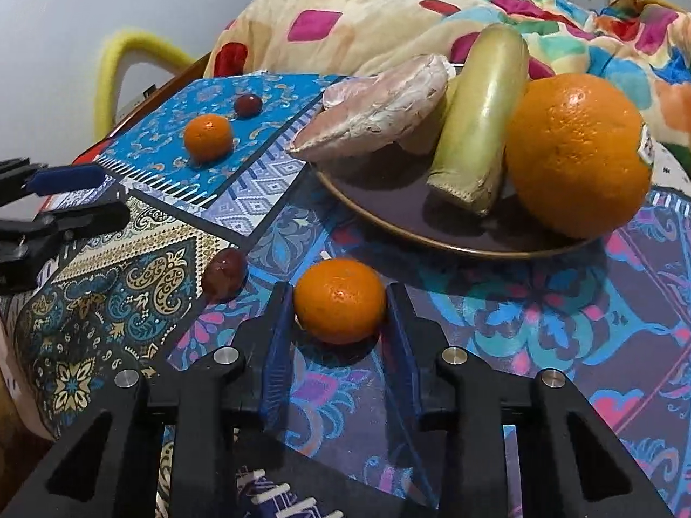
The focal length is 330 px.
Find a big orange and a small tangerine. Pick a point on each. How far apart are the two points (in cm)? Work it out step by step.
Big orange: pixel (575, 155), depth ≈ 8.9 cm
Small tangerine: pixel (340, 299), depth ≈ 10.7 cm
Offset in the image plane ≈ 9.1 cm
Depth offset = 10.7 - 8.9 = 1.8 cm
Straight-line distance = √(offset in the image plane² + depth offset²) = √(9.1² + 1.8²) = 9.3 cm
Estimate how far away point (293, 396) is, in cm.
10.8
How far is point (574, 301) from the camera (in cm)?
11.4
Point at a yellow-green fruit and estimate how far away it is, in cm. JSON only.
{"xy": [481, 108], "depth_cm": 13.4}
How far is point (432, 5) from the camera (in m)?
0.49
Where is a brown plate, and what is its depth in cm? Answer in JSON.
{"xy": [399, 226], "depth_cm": 13.1}
